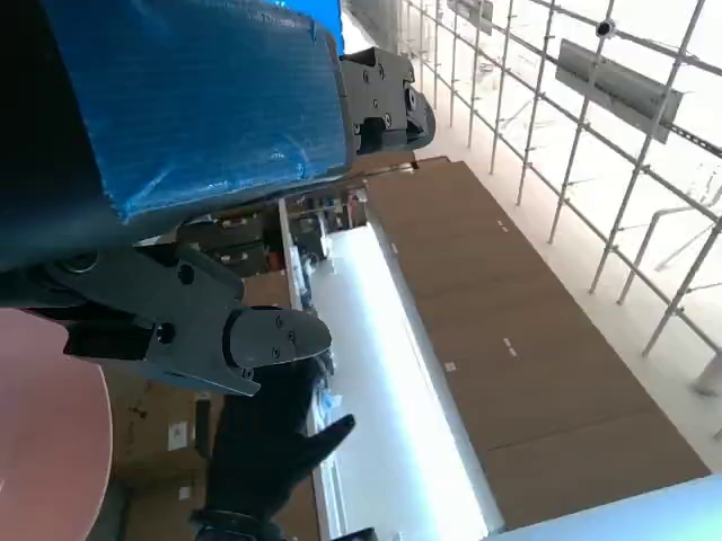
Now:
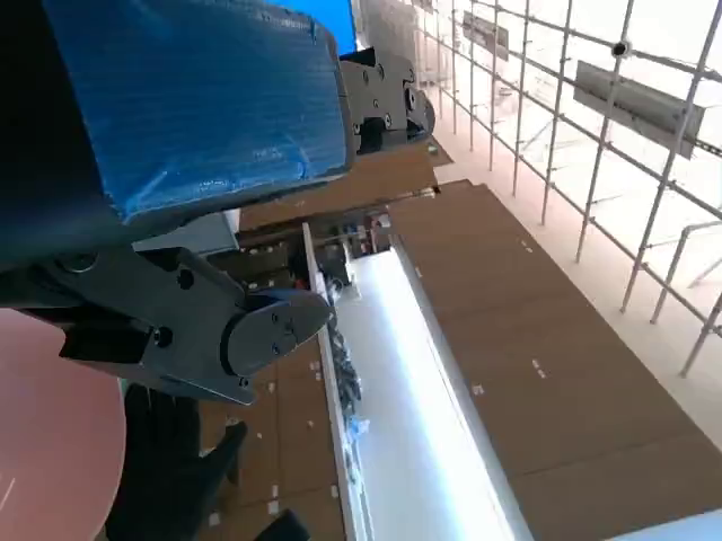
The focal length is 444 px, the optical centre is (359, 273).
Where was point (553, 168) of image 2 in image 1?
[531, 148]
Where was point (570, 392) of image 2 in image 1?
[539, 370]
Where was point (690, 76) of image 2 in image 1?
[672, 60]
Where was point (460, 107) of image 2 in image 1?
[441, 81]
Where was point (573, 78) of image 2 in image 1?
[556, 56]
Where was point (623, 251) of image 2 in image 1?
[595, 234]
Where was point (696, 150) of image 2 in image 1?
[672, 135]
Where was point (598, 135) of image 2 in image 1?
[577, 117]
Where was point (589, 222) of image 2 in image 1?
[564, 203]
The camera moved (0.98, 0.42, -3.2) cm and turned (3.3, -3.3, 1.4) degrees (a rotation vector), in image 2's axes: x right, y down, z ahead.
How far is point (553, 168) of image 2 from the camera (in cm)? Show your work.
Same point in image 1: (531, 148)
Lens distortion: small
Without the rotation = (531, 148) rotated by (-3.3, 3.3, -1.4) degrees = (555, 168)
Shift in x = 555 − 553 = 2 px, too small to triangulate
Depth by eye ≈ 376.7 cm
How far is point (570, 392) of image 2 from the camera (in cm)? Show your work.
Same point in image 1: (539, 370)
Lens distortion: small
Without the rotation = (539, 370) rotated by (-3.3, 3.3, -1.4) degrees = (575, 395)
Shift in x = 575 − 570 = 5 px, too small to triangulate
Depth by eye ≈ 226.7 cm
